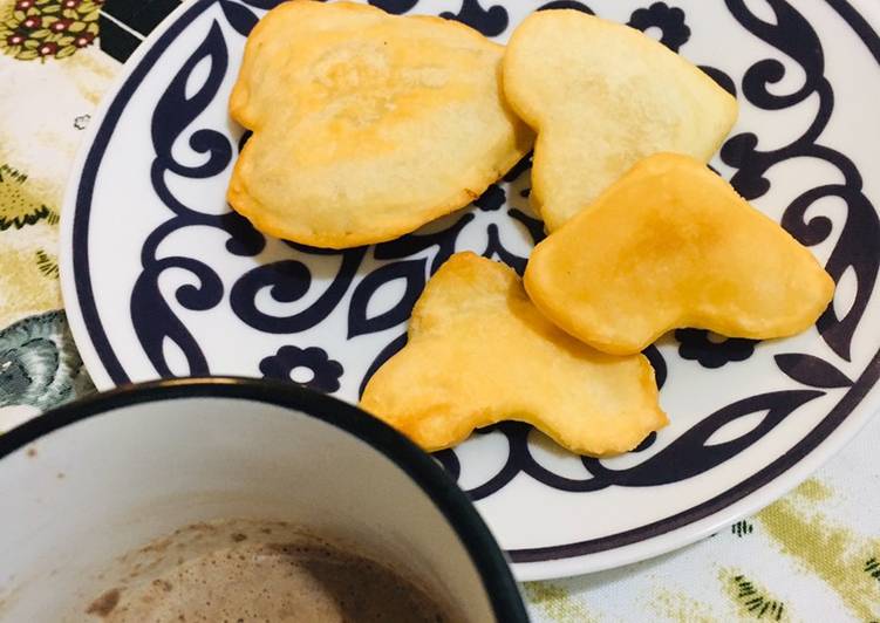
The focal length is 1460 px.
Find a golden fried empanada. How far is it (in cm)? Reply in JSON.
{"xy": [675, 264], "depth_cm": 34.2}
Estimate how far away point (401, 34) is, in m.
0.381
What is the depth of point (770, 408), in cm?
33.8
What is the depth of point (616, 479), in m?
0.335
